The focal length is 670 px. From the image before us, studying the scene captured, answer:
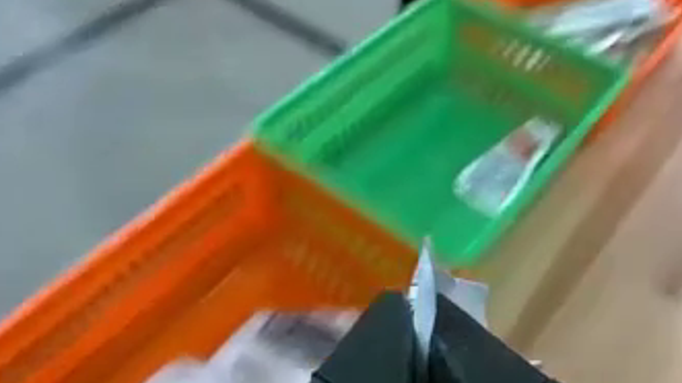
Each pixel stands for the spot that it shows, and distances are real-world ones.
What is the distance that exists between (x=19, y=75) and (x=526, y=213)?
5.554 feet

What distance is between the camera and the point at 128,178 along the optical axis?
1494mm

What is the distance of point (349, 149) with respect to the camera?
0.347 m

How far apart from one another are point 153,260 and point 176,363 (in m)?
0.044

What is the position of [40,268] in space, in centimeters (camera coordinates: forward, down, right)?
(133.3, 15.5, -59.7)

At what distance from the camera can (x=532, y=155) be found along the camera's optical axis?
343 mm

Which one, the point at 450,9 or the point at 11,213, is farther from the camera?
the point at 11,213

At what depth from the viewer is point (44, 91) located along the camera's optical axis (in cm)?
168.5

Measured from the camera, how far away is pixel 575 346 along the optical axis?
0.284m

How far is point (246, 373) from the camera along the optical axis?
0.880 feet

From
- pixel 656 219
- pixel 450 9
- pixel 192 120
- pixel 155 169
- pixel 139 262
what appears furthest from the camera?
pixel 192 120

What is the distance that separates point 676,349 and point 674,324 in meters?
0.013

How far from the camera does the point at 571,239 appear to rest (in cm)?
32.3

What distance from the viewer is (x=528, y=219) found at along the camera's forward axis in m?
0.332

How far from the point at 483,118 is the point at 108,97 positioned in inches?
57.81

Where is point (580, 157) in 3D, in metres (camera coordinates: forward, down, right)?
(0.361, -0.018, 0.130)

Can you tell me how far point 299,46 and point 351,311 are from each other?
1594mm

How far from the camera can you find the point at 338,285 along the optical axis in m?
0.291

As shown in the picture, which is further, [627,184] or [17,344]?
[627,184]

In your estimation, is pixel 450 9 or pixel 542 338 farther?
pixel 450 9

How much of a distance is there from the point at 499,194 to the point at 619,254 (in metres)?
0.064

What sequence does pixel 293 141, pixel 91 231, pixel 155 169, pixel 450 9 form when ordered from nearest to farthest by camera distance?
pixel 293 141
pixel 450 9
pixel 91 231
pixel 155 169

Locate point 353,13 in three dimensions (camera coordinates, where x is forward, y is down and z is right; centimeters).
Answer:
(191.3, -50.3, 3.7)
